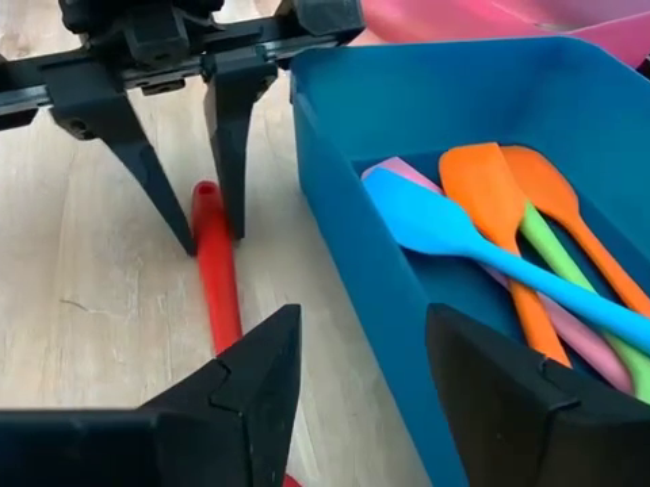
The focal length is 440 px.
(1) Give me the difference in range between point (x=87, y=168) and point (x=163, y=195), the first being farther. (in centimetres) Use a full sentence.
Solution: From the camera, point (x=87, y=168) is more distant than point (x=163, y=195) by 4.2 centimetres.
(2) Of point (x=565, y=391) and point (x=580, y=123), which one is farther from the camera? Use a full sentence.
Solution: Seen from the camera, of point (x=580, y=123) and point (x=565, y=391) the further one is point (x=580, y=123).
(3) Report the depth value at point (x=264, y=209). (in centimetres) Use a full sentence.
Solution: Point (x=264, y=209) lies at roughly 23.5 centimetres from the camera.
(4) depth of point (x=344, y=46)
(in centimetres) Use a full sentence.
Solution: Judging by eye, point (x=344, y=46) is 21.5 centimetres from the camera.
